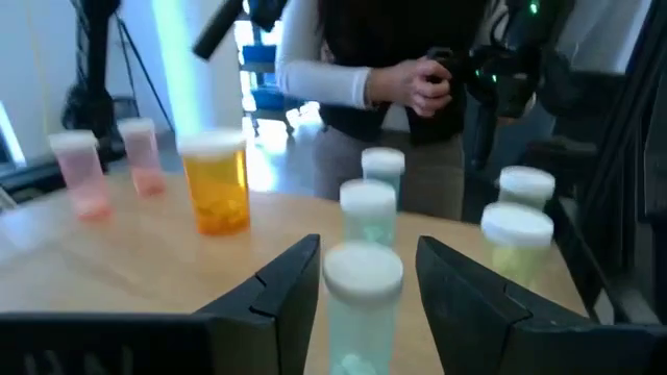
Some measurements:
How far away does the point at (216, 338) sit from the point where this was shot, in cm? Maybe 3.6 cm.
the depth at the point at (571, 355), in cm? It's roughly 4.3 cm from the lens.
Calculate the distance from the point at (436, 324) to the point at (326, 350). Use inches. About 3.8 in, straight-line.
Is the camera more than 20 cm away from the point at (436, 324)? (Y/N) N
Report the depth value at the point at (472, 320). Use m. 0.067 m from the camera.
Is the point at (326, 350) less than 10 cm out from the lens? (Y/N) N
